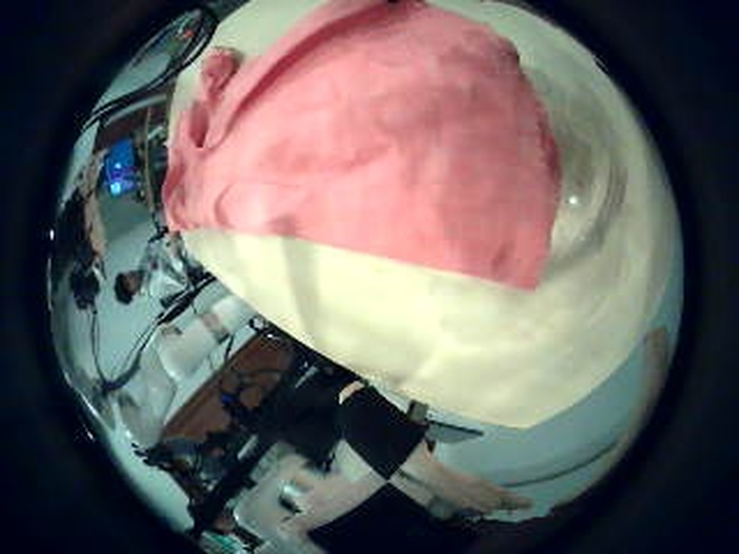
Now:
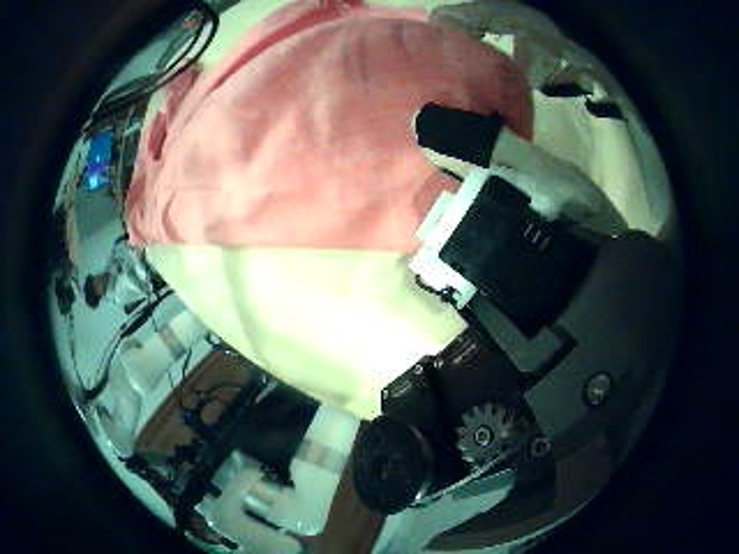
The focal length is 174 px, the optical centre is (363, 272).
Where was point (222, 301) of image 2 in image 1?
[277, 282]
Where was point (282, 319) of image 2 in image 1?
[346, 295]
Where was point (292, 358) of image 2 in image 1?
[349, 338]
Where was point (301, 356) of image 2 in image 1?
[360, 335]
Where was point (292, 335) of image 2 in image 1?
[354, 313]
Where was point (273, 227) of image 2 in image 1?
[347, 197]
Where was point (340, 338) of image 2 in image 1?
[409, 312]
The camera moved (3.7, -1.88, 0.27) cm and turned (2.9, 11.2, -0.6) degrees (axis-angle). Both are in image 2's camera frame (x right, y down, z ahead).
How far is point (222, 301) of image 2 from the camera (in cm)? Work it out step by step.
In image 1: (277, 282)
Lens distortion: too large to triangulate
Depth by eye ≈ 22.7 cm
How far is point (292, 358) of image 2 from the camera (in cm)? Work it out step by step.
In image 1: (349, 338)
Lens distortion: too large to triangulate
Depth by eye ≈ 23.2 cm
